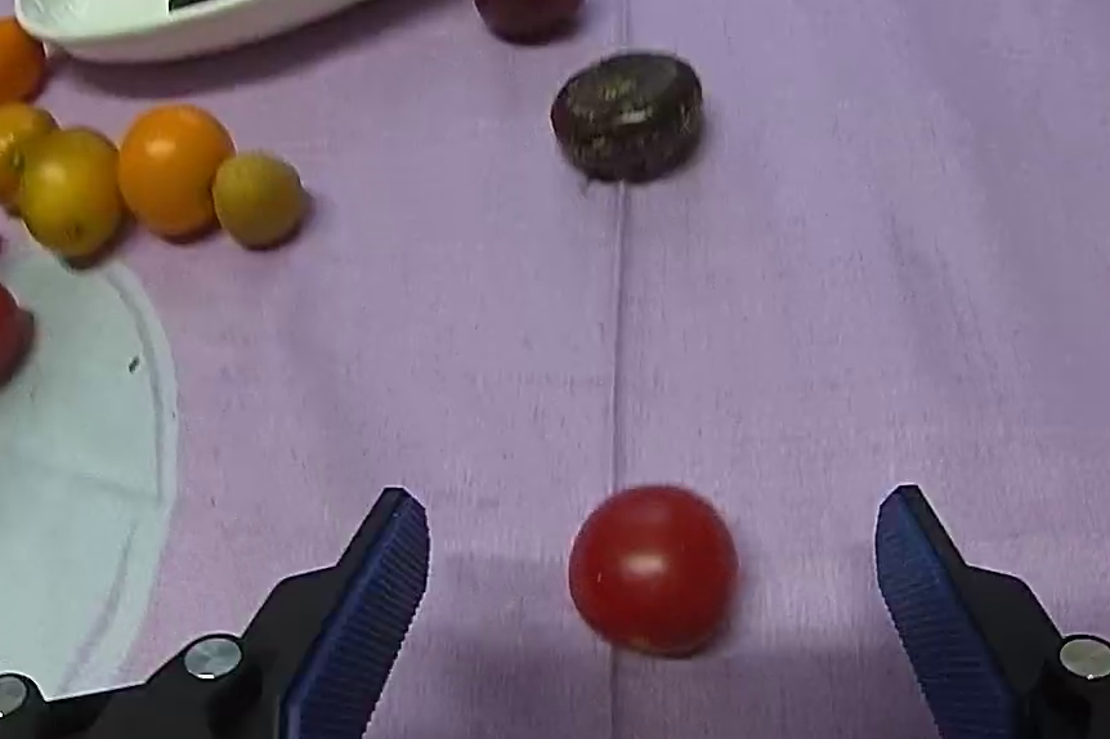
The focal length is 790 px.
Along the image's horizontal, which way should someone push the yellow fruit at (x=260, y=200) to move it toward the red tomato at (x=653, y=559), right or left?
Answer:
Right
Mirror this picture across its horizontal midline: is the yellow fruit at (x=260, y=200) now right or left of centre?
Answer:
Left
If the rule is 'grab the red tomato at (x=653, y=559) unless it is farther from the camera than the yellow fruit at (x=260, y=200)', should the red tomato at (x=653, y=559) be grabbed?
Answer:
Yes
